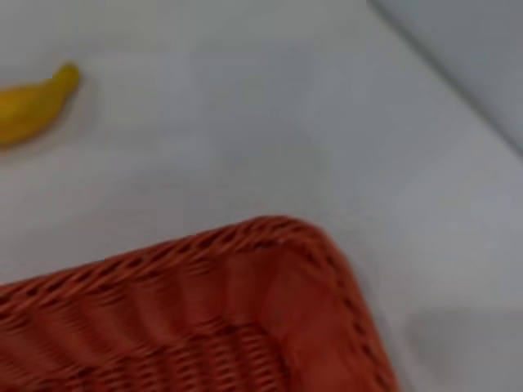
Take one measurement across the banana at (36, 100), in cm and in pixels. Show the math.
Physical span ≈ 3.5 cm
Edges: (30, 84), (47, 127)
Apparent span = √((47 − 30)² + (127 − 84)²) = 46 px
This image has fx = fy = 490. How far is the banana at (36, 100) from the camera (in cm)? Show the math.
Depth = focal length × physical span ÷ apparent span = 490 × 3.5 ÷ 46 = 37.3 cm
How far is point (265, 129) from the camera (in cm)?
40.8
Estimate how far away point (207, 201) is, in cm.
38.3
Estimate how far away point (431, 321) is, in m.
0.346
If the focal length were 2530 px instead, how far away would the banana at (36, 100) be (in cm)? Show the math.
Depth = focal length × physical span ÷ apparent span = 2530 × 3.5 ÷ 46 = 192.5 cm
